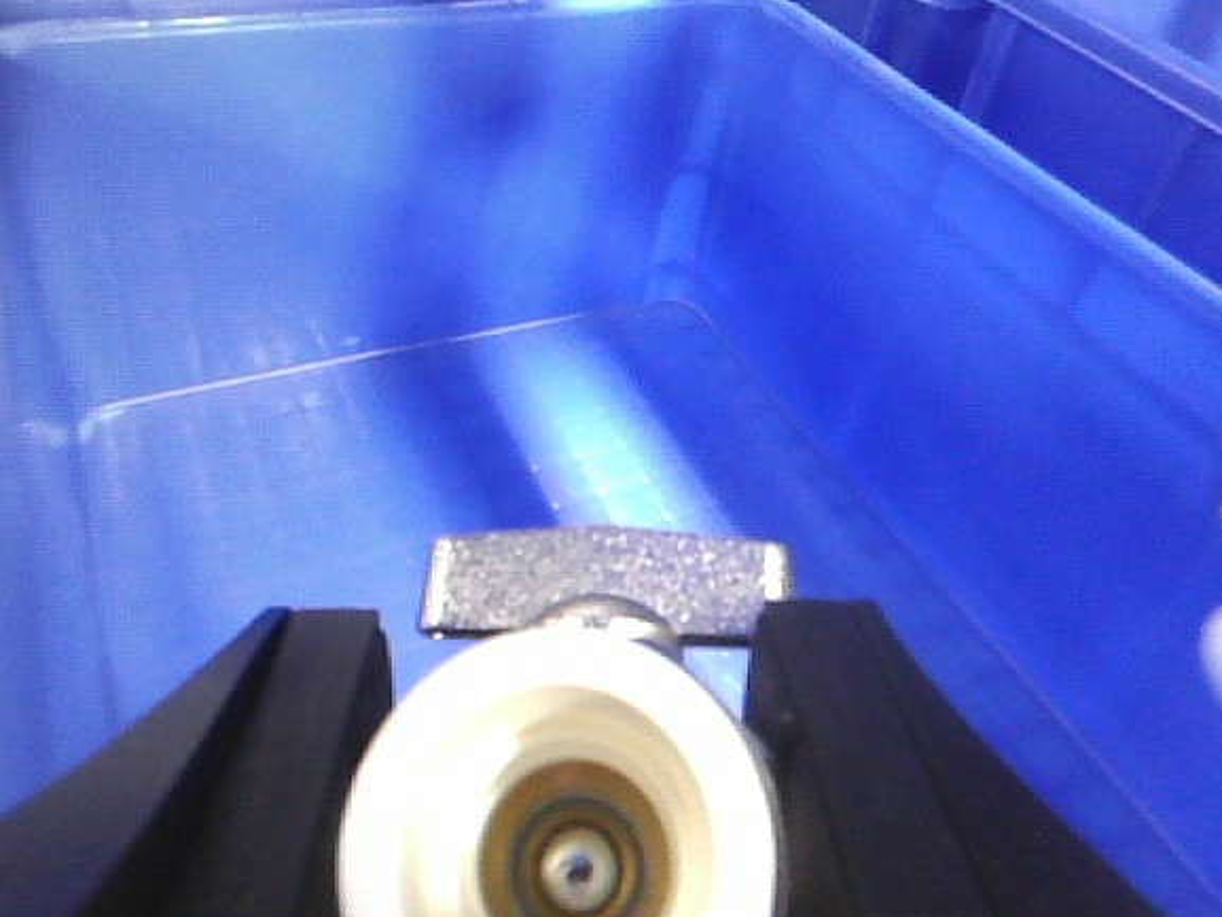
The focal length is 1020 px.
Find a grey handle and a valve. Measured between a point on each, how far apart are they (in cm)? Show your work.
Grey handle: at (602, 585), depth ≈ 11.0 cm
Valve: at (560, 829), depth ≈ 9.8 cm
Offset across the image ≈ 2.1 cm
Depth offset = 11.0 - 9.8 = 1.2 cm
Straight-line distance = √(offset across the image² + depth offset²) = √(2.1² + 1.2²) = 2.4 cm
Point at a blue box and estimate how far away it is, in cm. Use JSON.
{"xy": [894, 272], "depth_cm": 40.4}
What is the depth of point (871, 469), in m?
0.435
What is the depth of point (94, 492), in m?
0.406
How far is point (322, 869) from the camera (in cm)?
7.9
